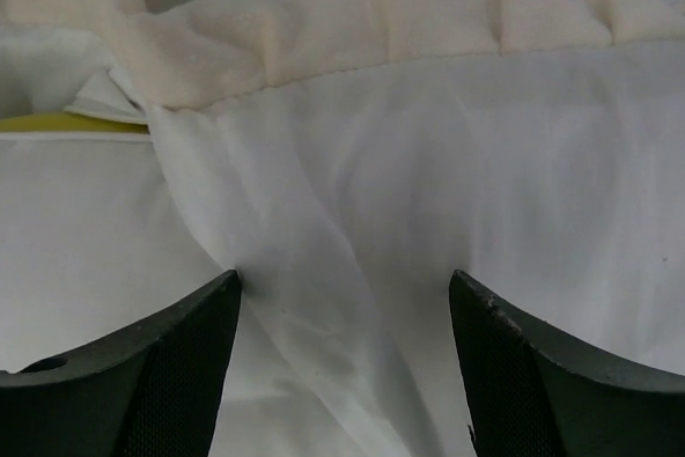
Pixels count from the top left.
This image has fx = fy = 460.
Determine whether the thin yellow strip is within 5 centimeters of the end-effector fingertips.
A: No
B: Yes
A: No
